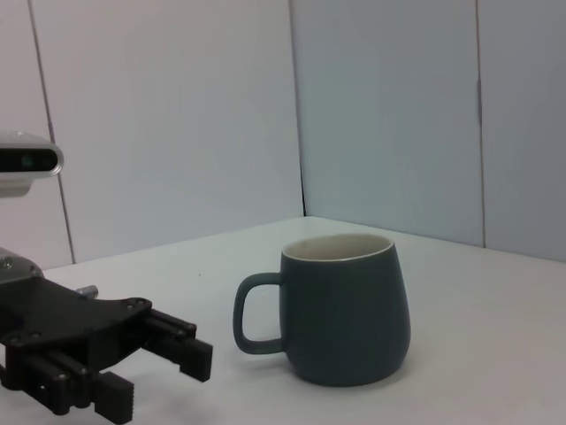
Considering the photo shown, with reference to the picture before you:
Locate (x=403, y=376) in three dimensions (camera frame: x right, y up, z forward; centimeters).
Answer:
(7.9, -11.2, 37.1)

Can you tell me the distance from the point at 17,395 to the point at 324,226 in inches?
22.38

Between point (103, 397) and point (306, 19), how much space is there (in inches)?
29.82

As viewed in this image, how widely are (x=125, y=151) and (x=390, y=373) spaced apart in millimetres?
577

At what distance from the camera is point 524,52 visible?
0.57 meters

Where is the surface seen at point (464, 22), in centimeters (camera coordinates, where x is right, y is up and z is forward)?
(20.5, 22.3, 63.1)

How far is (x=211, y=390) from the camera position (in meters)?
0.38

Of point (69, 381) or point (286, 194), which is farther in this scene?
point (286, 194)

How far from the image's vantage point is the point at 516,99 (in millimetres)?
593

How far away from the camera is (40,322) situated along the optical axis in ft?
0.99

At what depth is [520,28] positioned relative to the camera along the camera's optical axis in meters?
0.57

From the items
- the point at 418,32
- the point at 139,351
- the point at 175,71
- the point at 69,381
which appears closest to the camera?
the point at 69,381

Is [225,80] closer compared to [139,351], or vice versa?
[139,351]

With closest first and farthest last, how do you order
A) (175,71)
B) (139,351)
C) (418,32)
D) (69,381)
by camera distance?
1. (69,381)
2. (139,351)
3. (418,32)
4. (175,71)

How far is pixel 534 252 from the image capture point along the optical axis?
60.9 cm

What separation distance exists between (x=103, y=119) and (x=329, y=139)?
1.164ft

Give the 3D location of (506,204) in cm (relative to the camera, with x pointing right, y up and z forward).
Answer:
(25.3, 1.1, 62.9)

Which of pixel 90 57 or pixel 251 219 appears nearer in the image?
pixel 90 57

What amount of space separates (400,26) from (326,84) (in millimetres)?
183

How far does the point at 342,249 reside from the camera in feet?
1.32

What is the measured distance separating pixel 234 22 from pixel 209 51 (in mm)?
67

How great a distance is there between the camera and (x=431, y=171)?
71.9 cm

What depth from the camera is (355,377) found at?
36.2 cm
